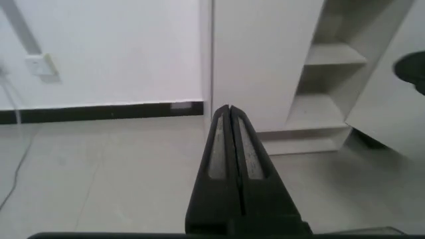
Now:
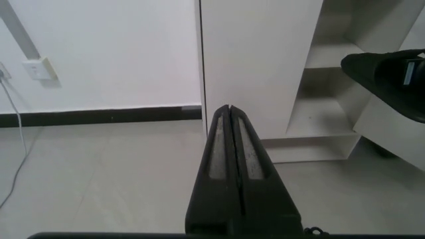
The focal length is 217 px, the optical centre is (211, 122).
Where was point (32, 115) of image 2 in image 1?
[30, 111]
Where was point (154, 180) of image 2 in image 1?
[159, 173]
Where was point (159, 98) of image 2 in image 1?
[160, 94]
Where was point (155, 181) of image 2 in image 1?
[160, 174]
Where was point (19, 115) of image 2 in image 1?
[18, 111]
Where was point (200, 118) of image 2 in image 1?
[201, 114]
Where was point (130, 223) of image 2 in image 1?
[139, 214]
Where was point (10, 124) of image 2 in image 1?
[8, 121]
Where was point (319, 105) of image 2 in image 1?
[313, 100]
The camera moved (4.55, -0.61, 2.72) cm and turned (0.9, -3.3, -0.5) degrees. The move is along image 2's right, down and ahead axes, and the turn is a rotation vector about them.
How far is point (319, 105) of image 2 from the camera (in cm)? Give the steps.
In image 1: (313, 100)
Lens distortion: small
Without the rotation = (313, 100) rotated by (-0.9, 3.3, 0.5) degrees = (329, 104)
Disparity in x = 329 - 319 = 10 px
Pixels from centre = 329 - 211 = 118 px
Depth = (focal length * move right - pixels from centre * move ahead) / disparity = (217 * 4.55 - 118 * 2.72) / 10 = (987.35 - 320.96) / 10 = 666.39 / 10 = 66.6 cm
